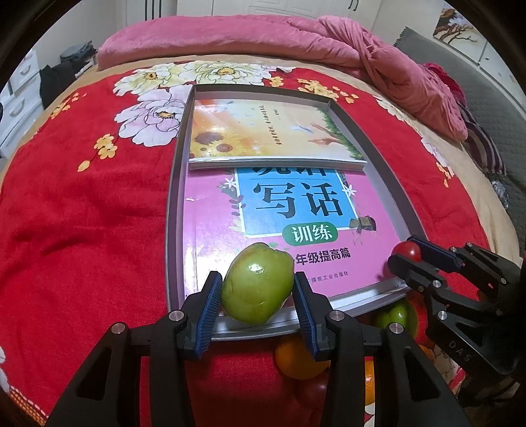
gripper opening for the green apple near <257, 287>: 1.4 inches.
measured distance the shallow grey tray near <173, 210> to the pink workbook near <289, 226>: 3.7 inches.
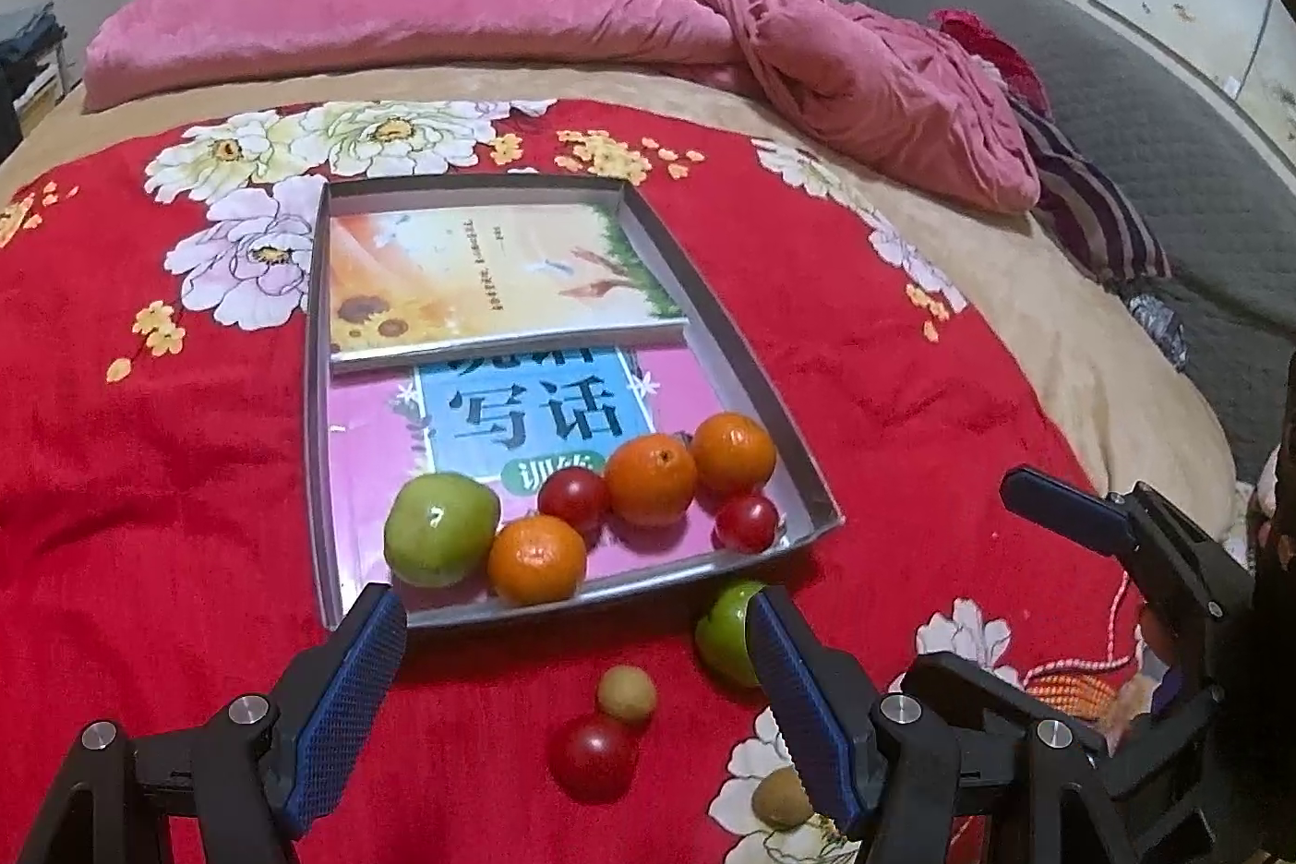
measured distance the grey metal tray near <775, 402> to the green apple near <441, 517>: 7.2 inches.
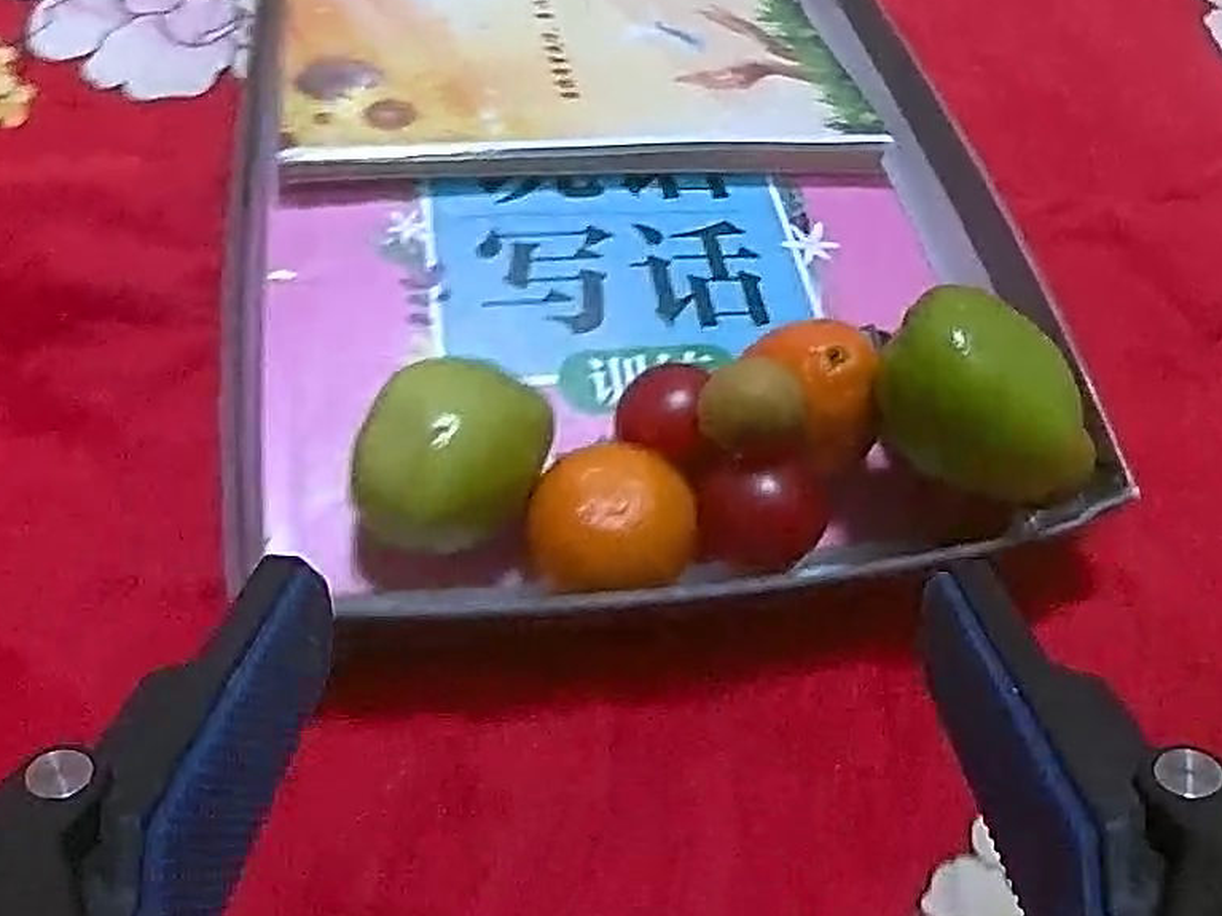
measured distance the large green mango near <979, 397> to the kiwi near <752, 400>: 2.0 inches.
